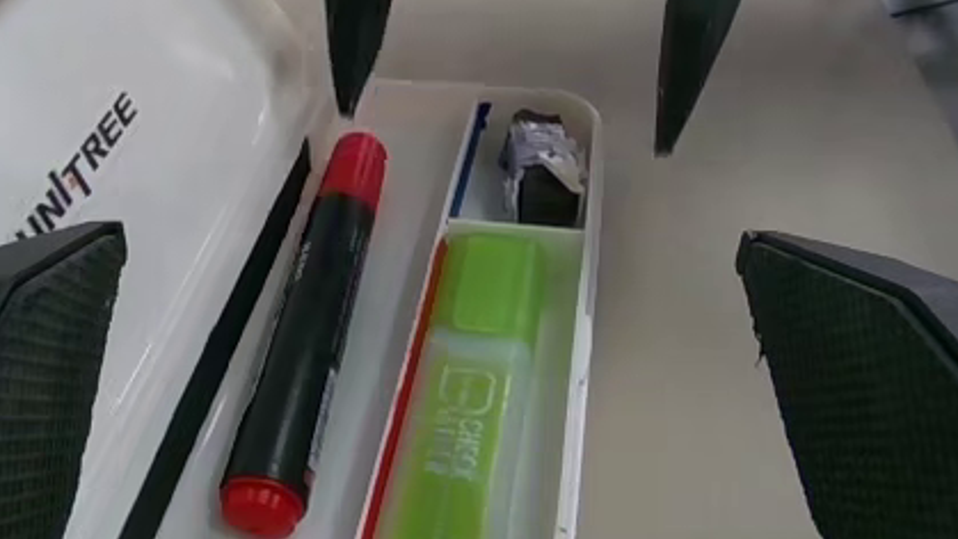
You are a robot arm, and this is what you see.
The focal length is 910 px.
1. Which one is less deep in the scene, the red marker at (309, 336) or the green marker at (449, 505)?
I'd say the green marker.
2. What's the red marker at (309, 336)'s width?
1.7 cm wide.
